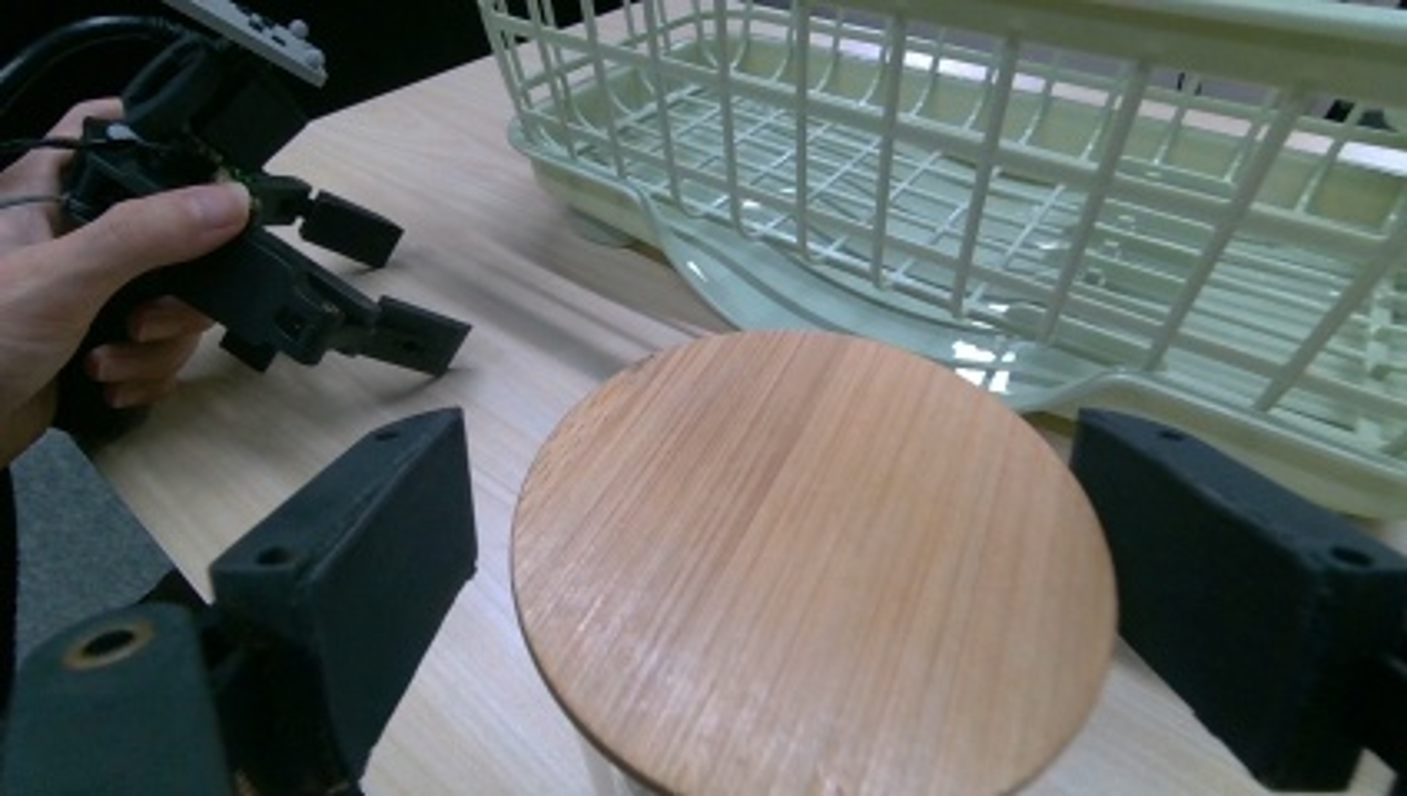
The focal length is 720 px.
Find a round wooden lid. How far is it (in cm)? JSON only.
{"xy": [814, 548], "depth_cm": 8.1}
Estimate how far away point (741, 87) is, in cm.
23.6
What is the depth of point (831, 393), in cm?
9.9
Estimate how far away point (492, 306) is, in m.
0.33
